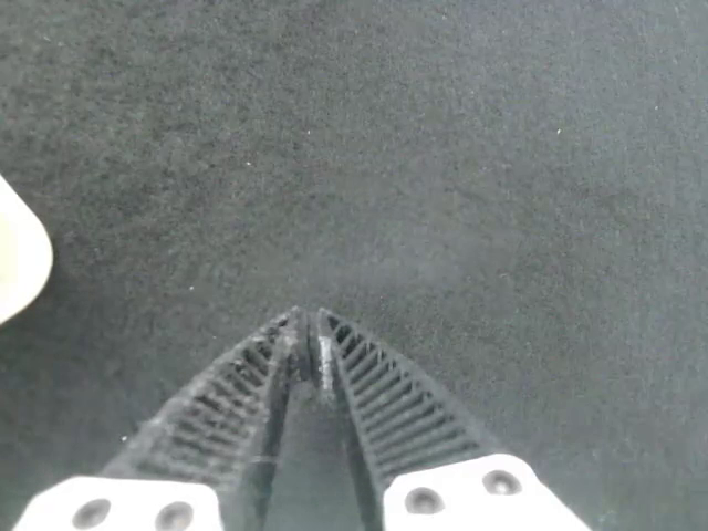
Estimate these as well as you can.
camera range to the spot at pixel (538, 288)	17 centimeters
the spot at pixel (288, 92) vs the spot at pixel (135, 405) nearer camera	the spot at pixel (135, 405)
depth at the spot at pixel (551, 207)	18 centimeters
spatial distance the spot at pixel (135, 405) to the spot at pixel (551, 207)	15 centimeters
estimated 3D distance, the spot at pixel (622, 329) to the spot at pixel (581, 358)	2 centimeters
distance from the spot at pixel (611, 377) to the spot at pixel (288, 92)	15 centimeters
